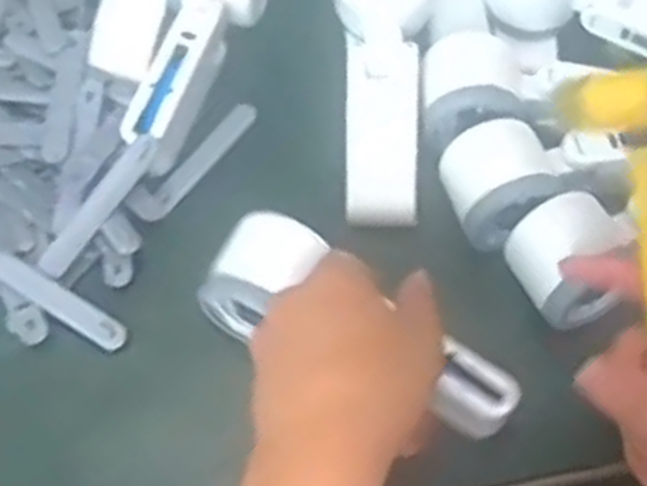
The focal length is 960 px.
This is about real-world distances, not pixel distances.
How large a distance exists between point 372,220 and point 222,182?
9.4cm

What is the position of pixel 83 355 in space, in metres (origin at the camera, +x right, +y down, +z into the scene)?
(-0.124, 0.060, 0.503)

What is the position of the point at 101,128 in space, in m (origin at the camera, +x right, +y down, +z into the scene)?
(-0.124, -0.063, 0.553)

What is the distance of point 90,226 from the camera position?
0.524 meters

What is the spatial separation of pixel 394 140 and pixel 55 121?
192 millimetres

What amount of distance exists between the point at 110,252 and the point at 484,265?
206mm

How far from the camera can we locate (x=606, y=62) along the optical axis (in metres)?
0.578

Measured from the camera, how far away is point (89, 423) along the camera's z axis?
489 mm

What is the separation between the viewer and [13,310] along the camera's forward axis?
0.511 meters

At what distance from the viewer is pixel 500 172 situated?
1.697ft

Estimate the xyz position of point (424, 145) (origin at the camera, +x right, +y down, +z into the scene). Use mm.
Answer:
(58, -54, 545)

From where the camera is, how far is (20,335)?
506mm

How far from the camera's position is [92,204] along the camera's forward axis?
527 mm

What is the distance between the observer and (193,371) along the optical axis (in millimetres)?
498

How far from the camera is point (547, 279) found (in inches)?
19.27
